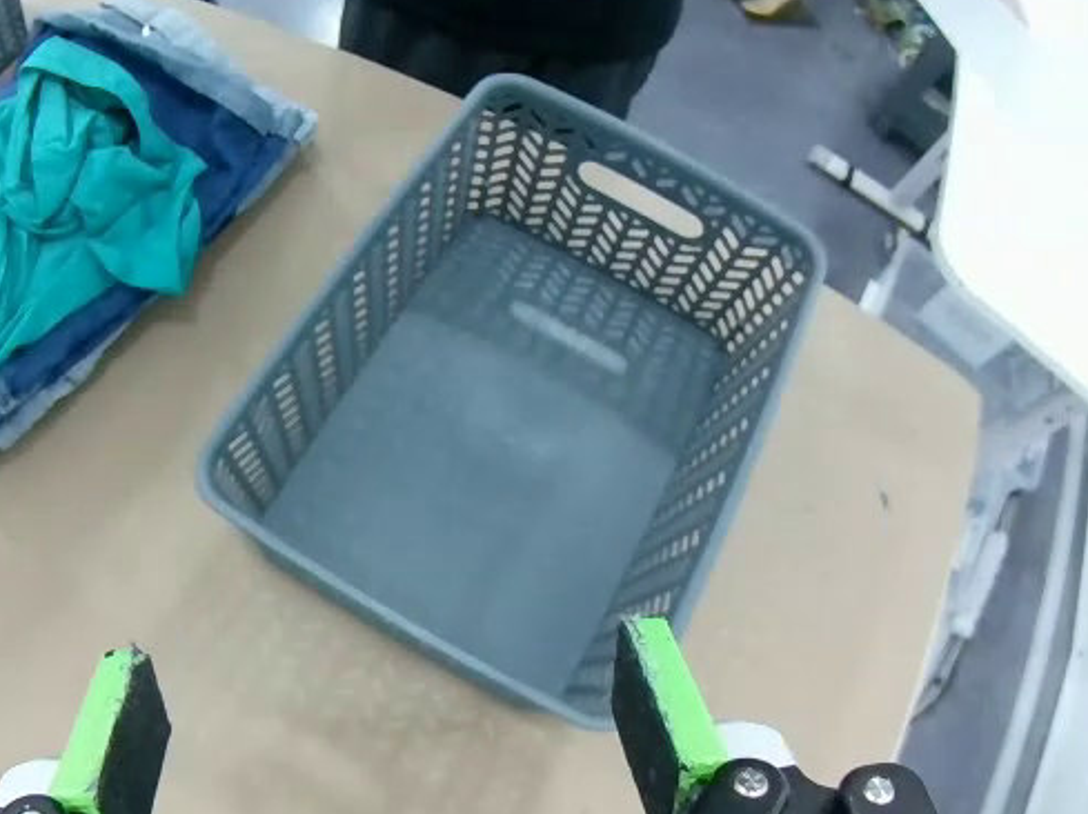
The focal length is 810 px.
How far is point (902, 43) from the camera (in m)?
2.023
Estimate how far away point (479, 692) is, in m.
0.442
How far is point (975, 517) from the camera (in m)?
1.432
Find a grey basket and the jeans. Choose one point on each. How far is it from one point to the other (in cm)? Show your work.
Grey basket: at (497, 441), depth ≈ 49.0 cm
Jeans: at (239, 127), depth ≈ 48.5 cm
Offset in the image plane ≈ 26.0 cm
Depth offset = 49.0 - 48.5 = 0.5 cm
Distance = sqrt(offset in the image plane^2 + depth offset^2) = sqrt(26.0^2 + 0.5^2) = 26.0 cm
